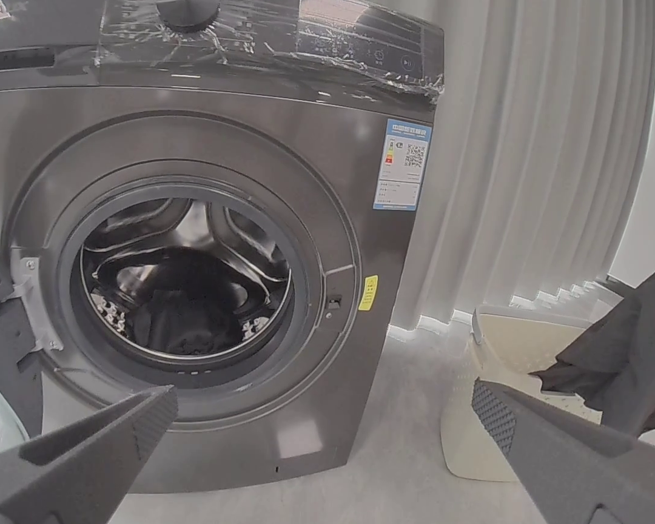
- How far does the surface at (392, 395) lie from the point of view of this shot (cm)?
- 87.4 centimeters
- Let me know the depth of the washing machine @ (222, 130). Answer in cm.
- 28.5 centimeters
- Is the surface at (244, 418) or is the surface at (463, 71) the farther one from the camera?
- The surface at (463, 71)
